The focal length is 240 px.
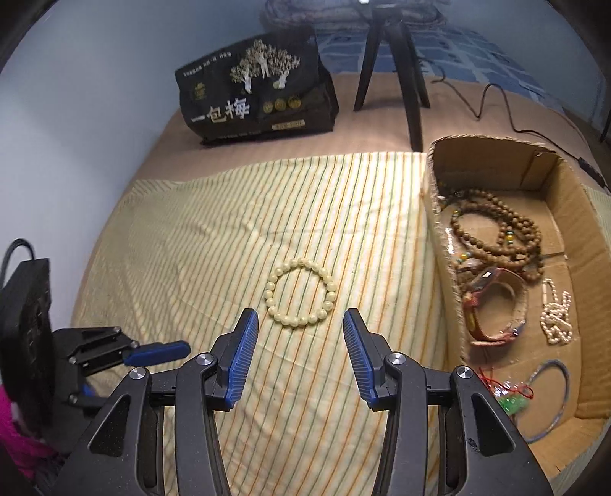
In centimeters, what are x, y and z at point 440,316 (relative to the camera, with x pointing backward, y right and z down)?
(-14.7, 10.3, 4.6)

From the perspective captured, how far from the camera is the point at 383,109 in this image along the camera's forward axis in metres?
0.277

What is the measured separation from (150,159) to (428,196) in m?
0.534

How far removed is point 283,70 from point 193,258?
25.2 centimetres

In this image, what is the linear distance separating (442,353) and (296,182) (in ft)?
0.697

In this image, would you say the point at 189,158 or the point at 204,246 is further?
the point at 189,158

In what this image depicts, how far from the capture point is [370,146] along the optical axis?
24.8cm

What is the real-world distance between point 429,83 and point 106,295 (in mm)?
649

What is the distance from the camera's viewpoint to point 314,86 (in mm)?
226

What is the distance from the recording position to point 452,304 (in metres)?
0.107

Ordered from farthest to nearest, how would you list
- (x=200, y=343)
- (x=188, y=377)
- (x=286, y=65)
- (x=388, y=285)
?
(x=286, y=65), (x=200, y=343), (x=388, y=285), (x=188, y=377)

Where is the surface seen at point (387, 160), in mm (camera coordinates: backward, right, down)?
(-223, 91, -99)

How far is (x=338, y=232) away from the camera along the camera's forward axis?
0.205 meters

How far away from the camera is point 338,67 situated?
39.8 centimetres

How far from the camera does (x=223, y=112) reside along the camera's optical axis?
28.1 cm

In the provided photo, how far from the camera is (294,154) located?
0.275 meters
